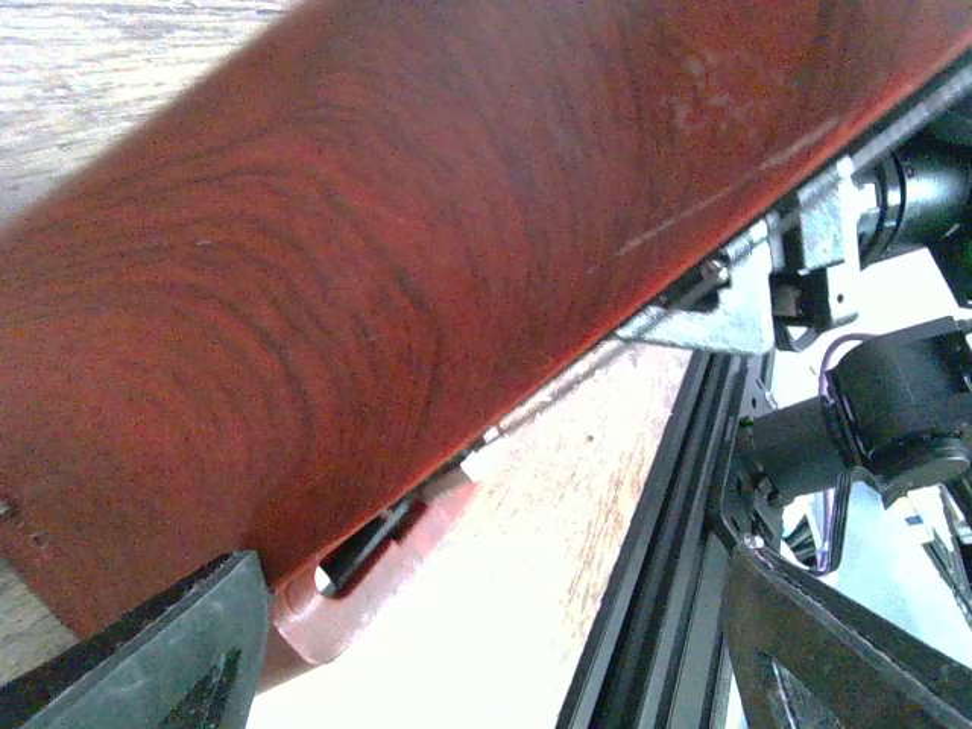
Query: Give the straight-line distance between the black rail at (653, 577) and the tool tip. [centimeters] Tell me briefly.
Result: 23.5 cm in a straight line.
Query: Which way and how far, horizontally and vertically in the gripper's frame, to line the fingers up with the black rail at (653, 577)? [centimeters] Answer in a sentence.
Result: It's 8.2 cm to the right and 15.3 cm down in the gripper's frame.
